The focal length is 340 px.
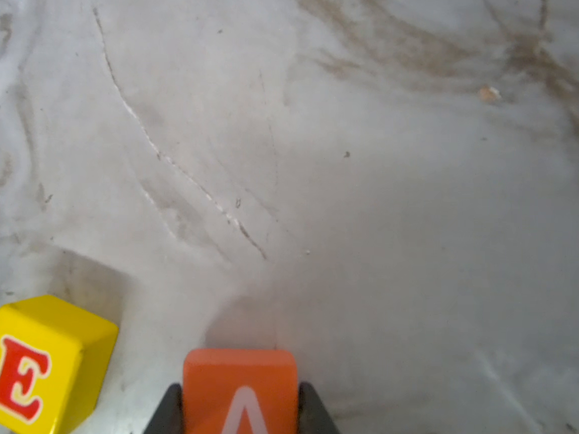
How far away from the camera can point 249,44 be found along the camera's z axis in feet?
0.350

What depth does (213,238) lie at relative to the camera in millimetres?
104

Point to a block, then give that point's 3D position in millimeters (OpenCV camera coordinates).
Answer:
(239, 426), at (-13, 49, 85)

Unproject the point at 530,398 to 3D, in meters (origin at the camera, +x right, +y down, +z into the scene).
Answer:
(0.062, 0.044, 0.100)

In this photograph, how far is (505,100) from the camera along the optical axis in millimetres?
104

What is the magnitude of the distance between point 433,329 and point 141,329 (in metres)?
0.087

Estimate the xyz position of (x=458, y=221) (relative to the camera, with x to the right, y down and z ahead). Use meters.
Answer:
(0.046, 0.001, 0.103)

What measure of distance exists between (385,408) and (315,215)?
0.054 metres

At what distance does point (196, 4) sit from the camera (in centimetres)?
10.8

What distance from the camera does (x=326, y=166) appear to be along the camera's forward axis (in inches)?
4.10

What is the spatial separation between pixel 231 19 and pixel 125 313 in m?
0.096

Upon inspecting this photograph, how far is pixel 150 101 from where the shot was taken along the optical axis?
0.106 m

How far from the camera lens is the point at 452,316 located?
4.00 inches

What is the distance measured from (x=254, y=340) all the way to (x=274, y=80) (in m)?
0.075

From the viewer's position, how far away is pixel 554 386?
3.94 inches
